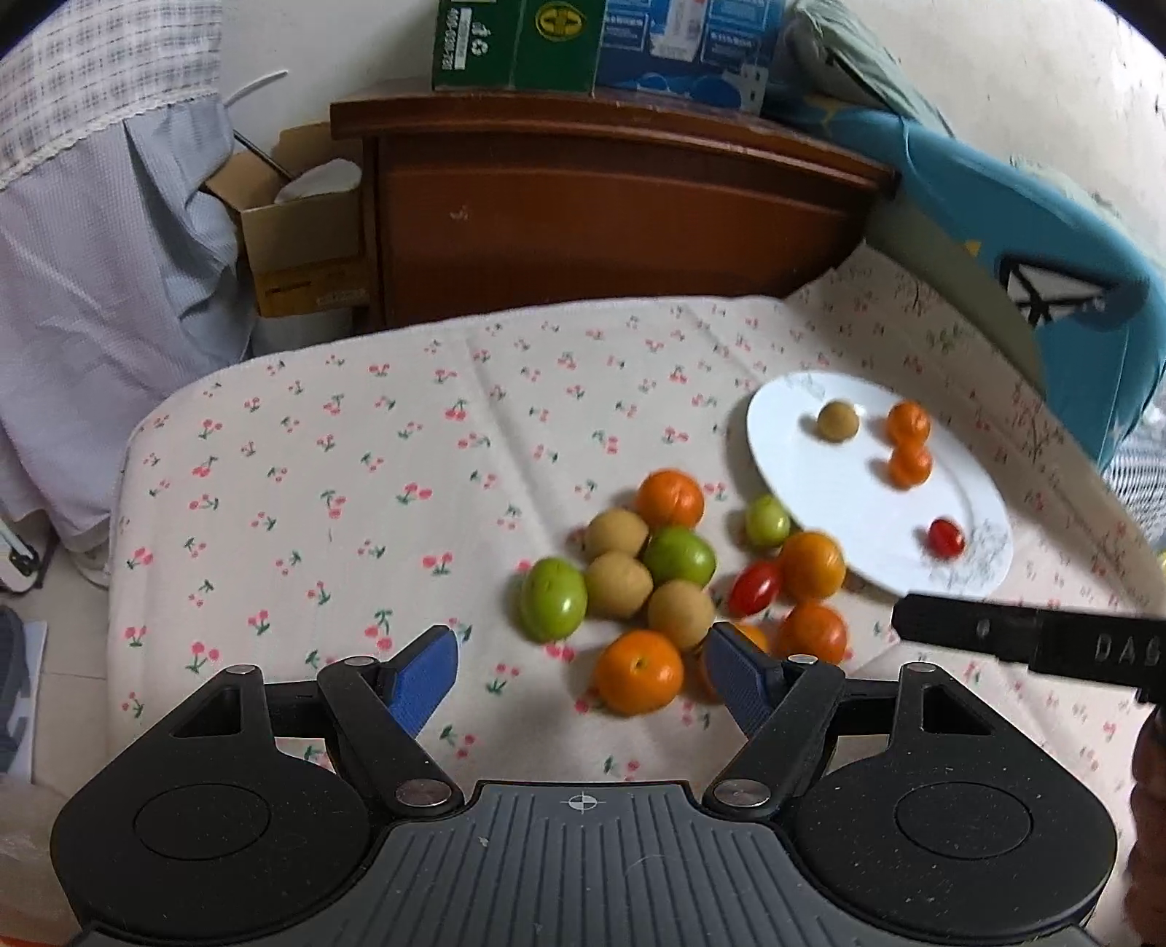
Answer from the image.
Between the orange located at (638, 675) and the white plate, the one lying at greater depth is the white plate.
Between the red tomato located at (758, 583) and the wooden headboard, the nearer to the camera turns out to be the red tomato.
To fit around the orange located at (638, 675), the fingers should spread 3.4 cm.
